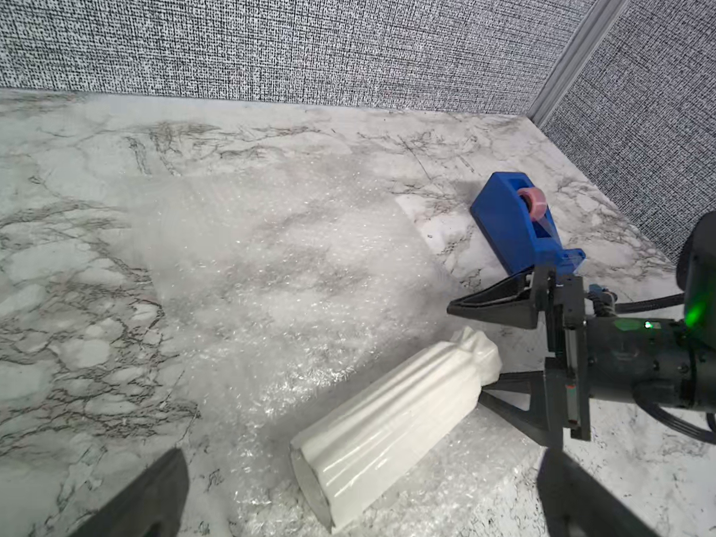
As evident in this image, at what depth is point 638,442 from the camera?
0.357 m

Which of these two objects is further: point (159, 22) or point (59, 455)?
point (159, 22)

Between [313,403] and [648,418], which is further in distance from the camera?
[648,418]

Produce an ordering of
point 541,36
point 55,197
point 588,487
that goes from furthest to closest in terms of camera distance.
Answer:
point 541,36
point 55,197
point 588,487

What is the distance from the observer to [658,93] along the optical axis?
2.069ft

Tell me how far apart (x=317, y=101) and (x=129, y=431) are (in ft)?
1.627

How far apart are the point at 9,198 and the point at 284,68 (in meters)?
0.365

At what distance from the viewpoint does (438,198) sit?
1.611ft

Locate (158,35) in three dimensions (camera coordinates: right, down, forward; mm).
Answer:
(-254, -276, 436)

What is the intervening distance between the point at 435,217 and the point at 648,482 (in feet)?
1.079

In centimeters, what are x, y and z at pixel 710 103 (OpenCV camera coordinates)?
(57.3, -25.3, 57.5)

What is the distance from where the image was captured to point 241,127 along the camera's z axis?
44.4 cm

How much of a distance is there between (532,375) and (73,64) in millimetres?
582

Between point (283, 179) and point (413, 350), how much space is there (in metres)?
0.236

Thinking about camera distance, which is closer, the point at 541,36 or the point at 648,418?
the point at 648,418

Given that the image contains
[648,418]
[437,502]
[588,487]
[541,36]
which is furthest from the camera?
[541,36]

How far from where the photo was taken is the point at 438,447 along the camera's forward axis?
0.955 feet

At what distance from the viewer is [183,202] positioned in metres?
0.350

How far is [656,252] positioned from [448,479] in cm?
55.6

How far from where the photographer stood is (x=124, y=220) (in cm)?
31.8

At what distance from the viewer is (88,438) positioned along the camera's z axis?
0.223 m

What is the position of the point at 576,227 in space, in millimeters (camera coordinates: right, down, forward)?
(345, -61, 561)

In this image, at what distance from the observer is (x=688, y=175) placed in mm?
610
